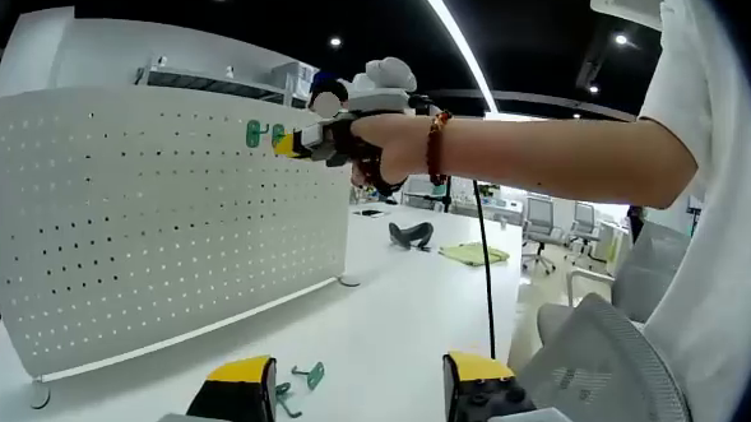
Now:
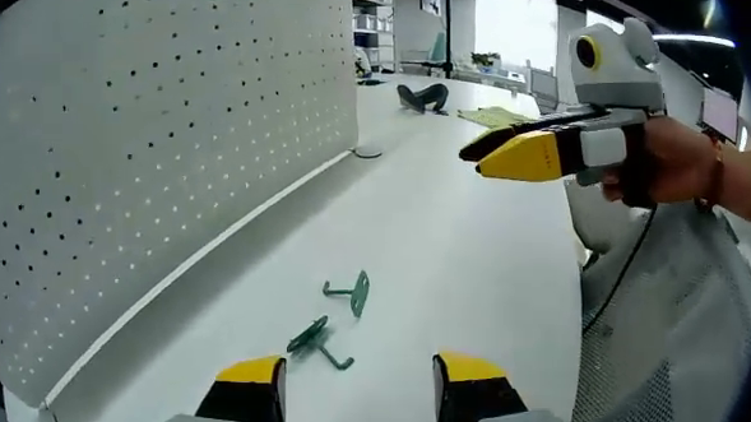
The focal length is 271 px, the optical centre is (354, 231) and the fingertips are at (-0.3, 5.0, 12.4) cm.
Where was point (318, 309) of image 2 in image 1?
[284, 378]
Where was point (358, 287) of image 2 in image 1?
[315, 371]
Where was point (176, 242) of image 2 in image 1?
[179, 318]
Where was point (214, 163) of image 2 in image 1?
[218, 258]
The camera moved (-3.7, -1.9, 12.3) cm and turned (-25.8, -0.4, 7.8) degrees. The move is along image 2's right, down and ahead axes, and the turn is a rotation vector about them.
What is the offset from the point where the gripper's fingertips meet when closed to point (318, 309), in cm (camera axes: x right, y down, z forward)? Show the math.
In image 1: (284, 378)
Lens distortion: too large to triangulate
Depth: about 23.8 cm
Right of the camera: about -3.3 cm
Down from the camera: about 7.1 cm
From the fingertips = (right, down, depth) - fingertips = (-3.3, 7.1, 23.8) - (-0.3, 5.0, 12.4) = (-3.0, 2.1, 11.4) cm
Between the fingers? no
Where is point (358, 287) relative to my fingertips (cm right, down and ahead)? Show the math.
In image 1: (315, 371)
Lens distortion: too large to triangulate
Depth: about 23.1 cm
Right of the camera = (x - centre x) * depth / focal length = (358 - 354) * 23.1 / 271 = 0.3 cm
Down from the camera = (y - centre y) * depth / focal length = (287 - 231) * 23.1 / 271 = 4.8 cm
From the fingertips = (right, down, depth) - fingertips = (0.3, 4.8, 23.1) - (-0.3, 5.0, 12.4) = (0.6, -0.2, 10.7) cm
Between the fingers? no
